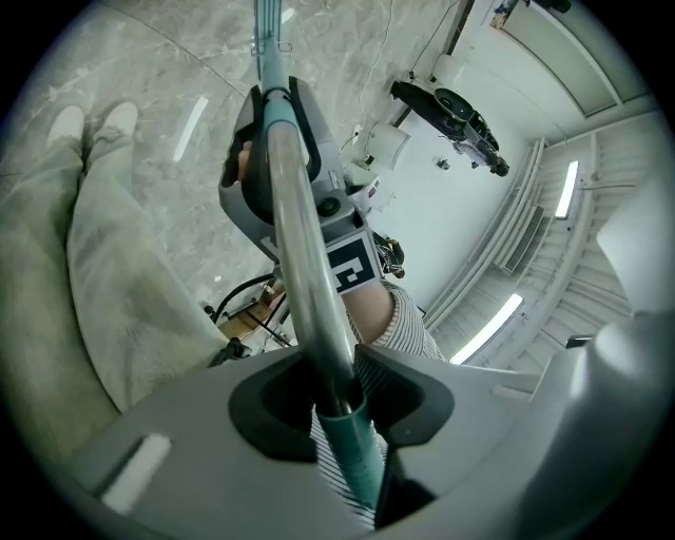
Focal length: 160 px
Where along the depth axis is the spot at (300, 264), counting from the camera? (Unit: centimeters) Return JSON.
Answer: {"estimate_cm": 9.0}
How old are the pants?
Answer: Can't tell from the photo.
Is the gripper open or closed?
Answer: The gripper is closed around a pole.
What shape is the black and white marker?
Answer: Square.
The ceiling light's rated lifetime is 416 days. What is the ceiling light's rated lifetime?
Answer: The ceiling light's rated lifetime is 416 days.
